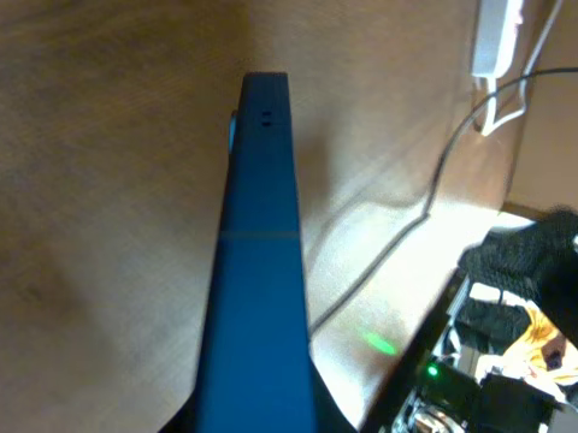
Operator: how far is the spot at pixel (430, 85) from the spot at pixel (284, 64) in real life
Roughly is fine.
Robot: 200 mm
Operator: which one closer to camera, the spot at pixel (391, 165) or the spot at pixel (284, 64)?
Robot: The spot at pixel (284, 64)
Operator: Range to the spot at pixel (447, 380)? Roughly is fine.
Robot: 513 mm
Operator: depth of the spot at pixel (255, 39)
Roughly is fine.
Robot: 170 mm
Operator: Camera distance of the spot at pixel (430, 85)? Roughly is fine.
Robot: 341 mm
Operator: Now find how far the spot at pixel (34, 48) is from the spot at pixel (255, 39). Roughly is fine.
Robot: 91 mm
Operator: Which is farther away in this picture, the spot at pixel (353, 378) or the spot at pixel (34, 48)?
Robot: The spot at pixel (353, 378)
